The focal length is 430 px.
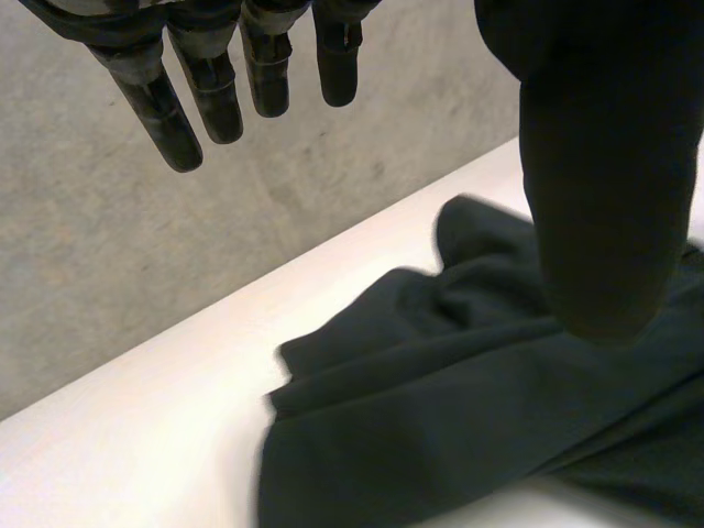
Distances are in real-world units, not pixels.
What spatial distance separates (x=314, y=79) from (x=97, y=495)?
622mm

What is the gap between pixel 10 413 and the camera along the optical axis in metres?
0.59

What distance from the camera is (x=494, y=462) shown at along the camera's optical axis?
0.24m

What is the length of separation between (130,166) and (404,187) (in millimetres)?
466

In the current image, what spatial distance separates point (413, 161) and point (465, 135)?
0.445ft

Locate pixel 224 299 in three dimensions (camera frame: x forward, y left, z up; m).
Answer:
(0.691, 0.205, -0.051)

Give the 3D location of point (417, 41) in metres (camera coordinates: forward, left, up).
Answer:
(0.768, -0.115, 0.406)

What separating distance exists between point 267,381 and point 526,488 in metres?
0.27

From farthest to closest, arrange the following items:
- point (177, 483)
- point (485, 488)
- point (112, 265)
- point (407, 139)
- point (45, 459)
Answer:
1. point (407, 139)
2. point (112, 265)
3. point (45, 459)
4. point (177, 483)
5. point (485, 488)

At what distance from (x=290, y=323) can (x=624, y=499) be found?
38.3 centimetres

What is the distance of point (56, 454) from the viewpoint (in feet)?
1.49

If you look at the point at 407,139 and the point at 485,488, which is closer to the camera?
the point at 485,488

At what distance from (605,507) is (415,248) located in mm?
404

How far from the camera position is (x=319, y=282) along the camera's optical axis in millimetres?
622

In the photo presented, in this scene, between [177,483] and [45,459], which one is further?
[45,459]

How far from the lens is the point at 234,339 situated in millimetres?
554

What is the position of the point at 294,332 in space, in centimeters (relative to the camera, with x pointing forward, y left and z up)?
(51.2, 7.0, -7.7)

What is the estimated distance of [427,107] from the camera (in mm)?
810

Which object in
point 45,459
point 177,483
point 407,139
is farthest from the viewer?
point 407,139

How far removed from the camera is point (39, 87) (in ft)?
1.76

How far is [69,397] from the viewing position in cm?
57.2

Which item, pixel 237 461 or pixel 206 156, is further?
pixel 206 156

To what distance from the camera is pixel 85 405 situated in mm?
535
